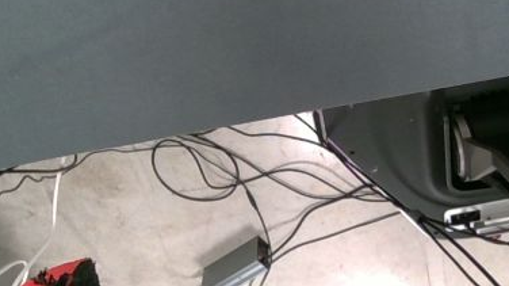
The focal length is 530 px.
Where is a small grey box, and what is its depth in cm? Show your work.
Position in the image: (245, 262)
Edge pixels: (225, 255), (242, 283)
Size in pixels = √((242 − 225)² + (283 − 255)²) = 33 px
Actual size ≈ 10.2 cm
Distance = focal length × actual size ÷ size in pixels = 530 × 10.2 ÷ 33 = 163.8 cm
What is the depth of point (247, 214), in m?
1.531
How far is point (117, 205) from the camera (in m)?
1.481
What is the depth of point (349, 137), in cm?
104.8
